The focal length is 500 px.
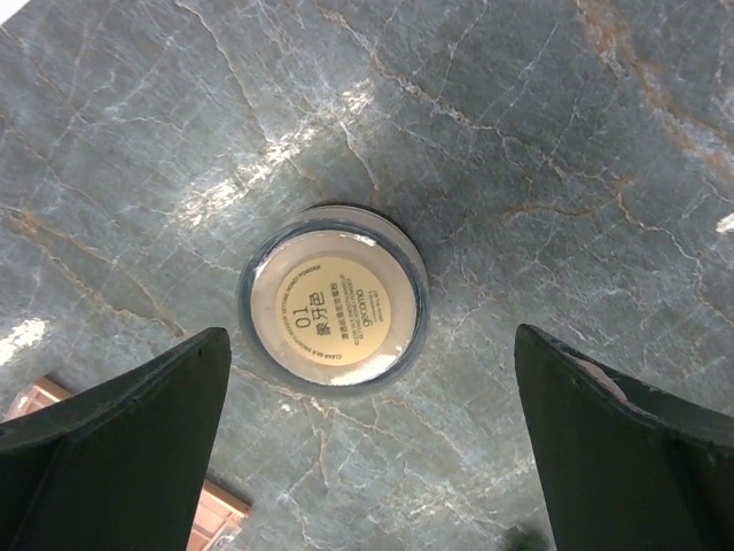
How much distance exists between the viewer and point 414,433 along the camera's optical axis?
0.655 feet

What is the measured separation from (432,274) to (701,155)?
95 millimetres

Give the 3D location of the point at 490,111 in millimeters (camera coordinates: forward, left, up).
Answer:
(159, -40, 53)

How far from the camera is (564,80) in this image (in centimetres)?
15.4

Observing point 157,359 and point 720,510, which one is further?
point 157,359

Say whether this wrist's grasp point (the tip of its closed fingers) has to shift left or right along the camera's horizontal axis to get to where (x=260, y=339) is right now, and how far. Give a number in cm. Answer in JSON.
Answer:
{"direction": "left", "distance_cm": 3.6}

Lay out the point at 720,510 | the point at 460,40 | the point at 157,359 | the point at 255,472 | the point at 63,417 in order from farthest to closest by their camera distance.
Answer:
the point at 255,472
the point at 460,40
the point at 157,359
the point at 63,417
the point at 720,510

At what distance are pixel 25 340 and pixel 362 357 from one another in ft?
0.470

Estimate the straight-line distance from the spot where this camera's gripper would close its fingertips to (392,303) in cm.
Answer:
1.4

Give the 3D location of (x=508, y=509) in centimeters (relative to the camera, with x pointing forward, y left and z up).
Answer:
(20.7, -6.0, -9.9)

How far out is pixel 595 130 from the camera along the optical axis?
15.8 centimetres

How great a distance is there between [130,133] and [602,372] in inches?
6.46

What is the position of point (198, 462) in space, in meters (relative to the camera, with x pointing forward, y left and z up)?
(0.122, 0.041, -0.046)

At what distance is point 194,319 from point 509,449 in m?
0.135

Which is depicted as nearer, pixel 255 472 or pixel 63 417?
pixel 63 417

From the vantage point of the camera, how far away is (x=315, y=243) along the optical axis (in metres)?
0.152

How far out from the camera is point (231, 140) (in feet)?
0.557

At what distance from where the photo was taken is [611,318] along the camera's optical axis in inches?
6.97

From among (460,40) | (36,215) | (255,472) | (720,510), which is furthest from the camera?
(255,472)

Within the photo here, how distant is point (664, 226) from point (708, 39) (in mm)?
58

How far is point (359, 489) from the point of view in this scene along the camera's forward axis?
0.211 metres

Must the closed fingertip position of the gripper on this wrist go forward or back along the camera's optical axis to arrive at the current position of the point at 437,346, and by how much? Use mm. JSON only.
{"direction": "forward", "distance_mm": 38}

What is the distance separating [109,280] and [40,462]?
0.139m

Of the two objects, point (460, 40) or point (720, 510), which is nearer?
point (720, 510)

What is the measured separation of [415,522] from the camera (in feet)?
0.701

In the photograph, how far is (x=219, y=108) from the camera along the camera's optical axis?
0.167 metres

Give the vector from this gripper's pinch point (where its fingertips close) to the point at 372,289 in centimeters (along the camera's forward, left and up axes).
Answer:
(0.5, -0.1, 1.5)
